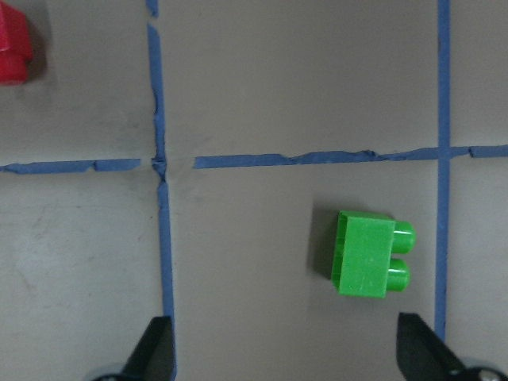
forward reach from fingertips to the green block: 12.7 centimetres
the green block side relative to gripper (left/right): Right
